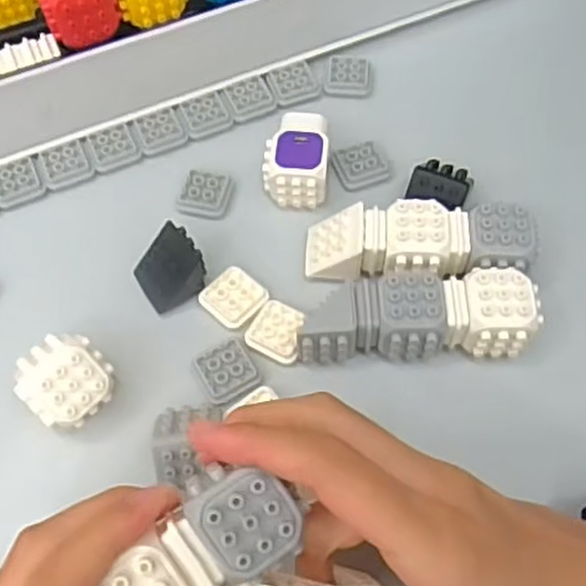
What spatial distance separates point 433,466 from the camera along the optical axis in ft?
0.761

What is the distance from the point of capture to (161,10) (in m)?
0.380

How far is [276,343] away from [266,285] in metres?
0.038

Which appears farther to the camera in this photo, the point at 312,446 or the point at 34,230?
the point at 34,230

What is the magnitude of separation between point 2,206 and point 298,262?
16.6 centimetres

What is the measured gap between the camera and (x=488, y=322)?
32.1 centimetres

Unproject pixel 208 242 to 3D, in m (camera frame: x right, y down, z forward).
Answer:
(-0.045, -0.027, 0.386)

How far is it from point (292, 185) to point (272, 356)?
0.092 m

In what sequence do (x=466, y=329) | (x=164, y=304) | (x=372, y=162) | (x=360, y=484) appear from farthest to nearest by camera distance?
(x=372, y=162)
(x=164, y=304)
(x=466, y=329)
(x=360, y=484)

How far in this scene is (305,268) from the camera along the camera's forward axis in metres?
0.369

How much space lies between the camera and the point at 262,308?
35.5 centimetres

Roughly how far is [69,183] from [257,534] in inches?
10.04

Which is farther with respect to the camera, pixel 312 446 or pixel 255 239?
pixel 255 239

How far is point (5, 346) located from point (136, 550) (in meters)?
0.179

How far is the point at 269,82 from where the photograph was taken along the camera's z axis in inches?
16.85

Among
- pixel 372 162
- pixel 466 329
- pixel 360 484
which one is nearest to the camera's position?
pixel 360 484

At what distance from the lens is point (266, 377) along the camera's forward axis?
342 millimetres

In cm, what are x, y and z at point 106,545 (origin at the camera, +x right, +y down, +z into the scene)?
(-5.4, 7.3, 20.8)

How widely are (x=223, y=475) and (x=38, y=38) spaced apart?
11.08 inches

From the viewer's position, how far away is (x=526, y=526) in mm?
233

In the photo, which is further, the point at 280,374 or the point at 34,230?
the point at 34,230

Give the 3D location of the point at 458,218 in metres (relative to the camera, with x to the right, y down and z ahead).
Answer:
(0.080, -0.036, 0.348)

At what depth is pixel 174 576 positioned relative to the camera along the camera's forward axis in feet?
0.704
